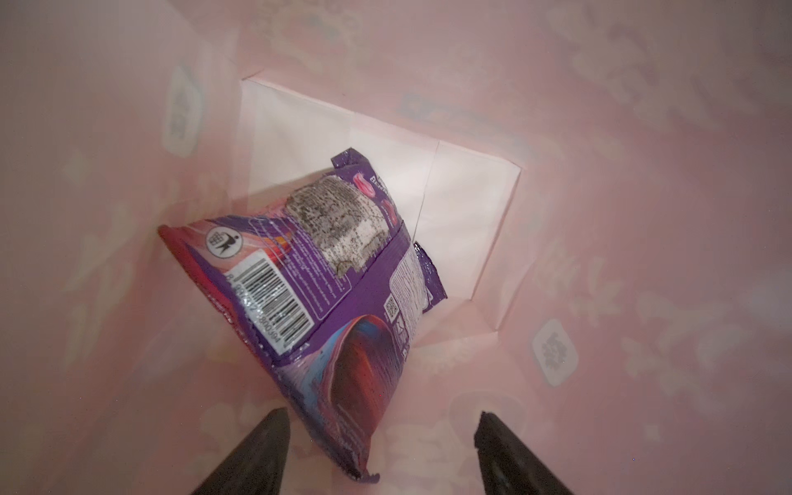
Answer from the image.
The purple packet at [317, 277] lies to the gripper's left.
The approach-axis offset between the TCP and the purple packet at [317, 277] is 0.071 m.
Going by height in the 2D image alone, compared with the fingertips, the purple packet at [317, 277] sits higher.
